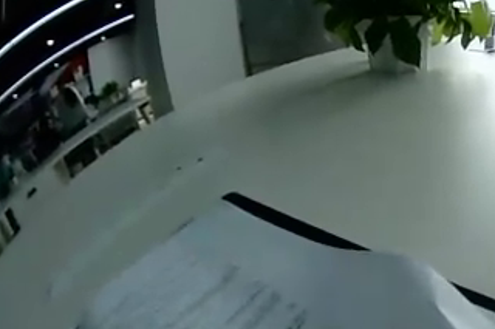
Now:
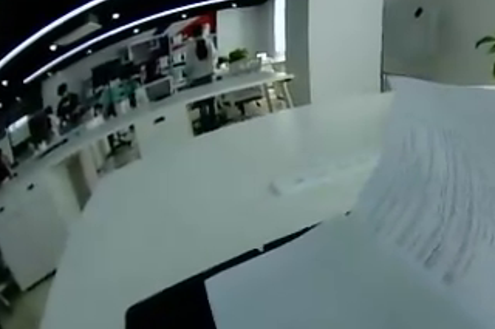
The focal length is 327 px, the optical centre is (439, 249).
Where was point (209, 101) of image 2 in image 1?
[85, 146]
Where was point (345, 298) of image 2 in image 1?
out of view
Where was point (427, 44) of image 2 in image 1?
[289, 23]
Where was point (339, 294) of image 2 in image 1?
out of view
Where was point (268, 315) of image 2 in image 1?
out of view
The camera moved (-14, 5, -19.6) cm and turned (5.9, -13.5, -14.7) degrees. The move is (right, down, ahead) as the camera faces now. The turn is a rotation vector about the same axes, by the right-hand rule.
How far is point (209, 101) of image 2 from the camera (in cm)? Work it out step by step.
Same point in image 1: (85, 146)
Lens distortion: too large to triangulate
Estimated depth ≈ 311.0 cm
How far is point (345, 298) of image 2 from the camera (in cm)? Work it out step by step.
Same point in image 1: out of view, so can't triangulate
Estimated depth ≈ 27.1 cm
